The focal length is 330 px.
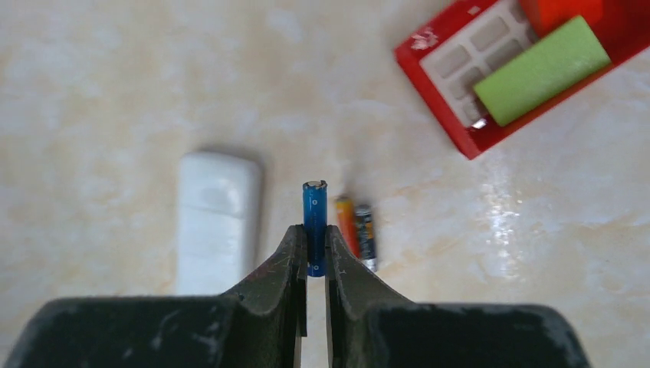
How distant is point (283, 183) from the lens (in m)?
0.218

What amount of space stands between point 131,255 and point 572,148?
1.010 ft

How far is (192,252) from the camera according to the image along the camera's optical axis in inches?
8.89

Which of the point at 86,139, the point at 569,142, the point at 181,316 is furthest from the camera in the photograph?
the point at 86,139

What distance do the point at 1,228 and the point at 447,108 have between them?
14.79 inches

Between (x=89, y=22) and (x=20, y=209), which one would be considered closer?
(x=89, y=22)

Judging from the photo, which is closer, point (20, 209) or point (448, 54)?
point (448, 54)

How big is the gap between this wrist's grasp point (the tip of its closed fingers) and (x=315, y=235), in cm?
1.4

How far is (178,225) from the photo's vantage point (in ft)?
0.742

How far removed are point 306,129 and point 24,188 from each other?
25.0 cm

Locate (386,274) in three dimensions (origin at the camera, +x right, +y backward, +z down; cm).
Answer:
(4.0, -21.4, 5.7)

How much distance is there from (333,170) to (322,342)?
12.5 centimetres

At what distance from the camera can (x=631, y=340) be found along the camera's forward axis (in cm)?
18.8

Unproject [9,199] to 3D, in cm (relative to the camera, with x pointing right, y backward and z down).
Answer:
(-26.9, -28.0, 1.1)

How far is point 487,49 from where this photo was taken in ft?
0.563

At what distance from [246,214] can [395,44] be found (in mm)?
134

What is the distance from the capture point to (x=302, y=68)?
199 mm

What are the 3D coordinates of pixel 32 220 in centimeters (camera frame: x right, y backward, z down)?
(-24.9, -27.9, 2.9)

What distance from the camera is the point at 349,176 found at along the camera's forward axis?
0.206 meters

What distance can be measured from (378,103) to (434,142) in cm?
4.0

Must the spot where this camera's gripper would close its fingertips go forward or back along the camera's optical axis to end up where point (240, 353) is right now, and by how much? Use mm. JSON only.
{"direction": "back", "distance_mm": 113}

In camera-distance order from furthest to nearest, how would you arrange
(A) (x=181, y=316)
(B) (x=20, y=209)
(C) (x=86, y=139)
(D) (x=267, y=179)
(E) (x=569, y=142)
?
(B) (x=20, y=209) → (C) (x=86, y=139) → (D) (x=267, y=179) → (E) (x=569, y=142) → (A) (x=181, y=316)

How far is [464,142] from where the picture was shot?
0.155 m

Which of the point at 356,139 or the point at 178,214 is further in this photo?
the point at 178,214

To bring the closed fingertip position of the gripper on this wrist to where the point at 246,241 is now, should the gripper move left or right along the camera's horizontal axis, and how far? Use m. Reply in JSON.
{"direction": "left", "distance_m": 0.047}

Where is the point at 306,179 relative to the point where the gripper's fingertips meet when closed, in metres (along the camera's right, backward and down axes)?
(-0.008, -0.064, -0.025)

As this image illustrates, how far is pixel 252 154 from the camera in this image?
21.8cm
